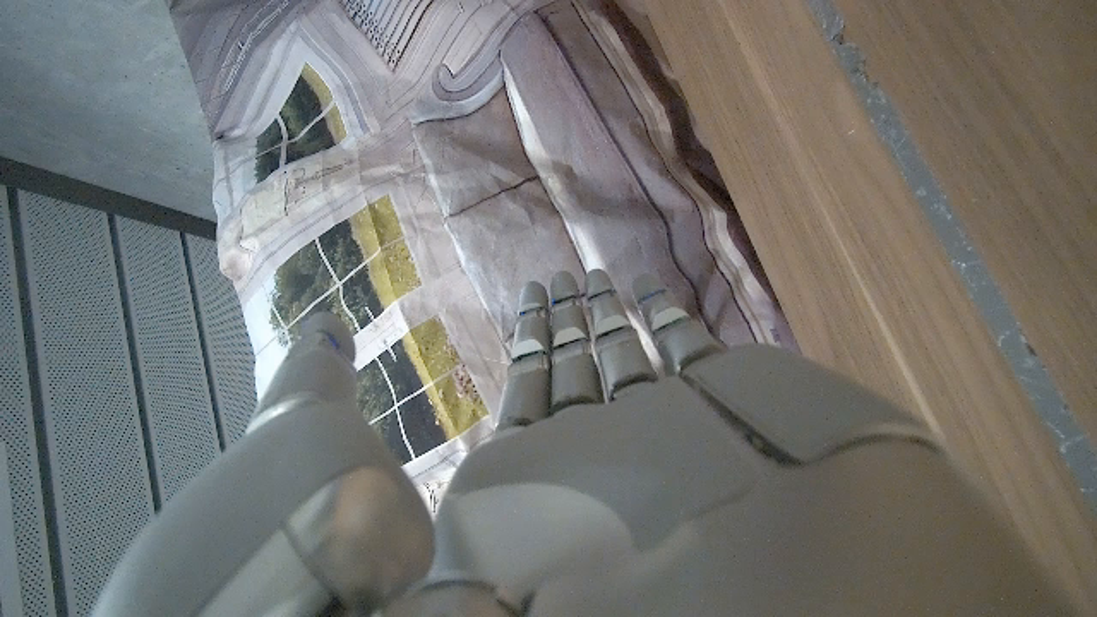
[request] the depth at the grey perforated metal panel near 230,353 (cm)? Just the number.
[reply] 132.9
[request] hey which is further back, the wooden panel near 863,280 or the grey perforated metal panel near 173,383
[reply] grey perforated metal panel
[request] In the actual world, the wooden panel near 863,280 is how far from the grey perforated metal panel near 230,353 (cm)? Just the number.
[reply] 169.0
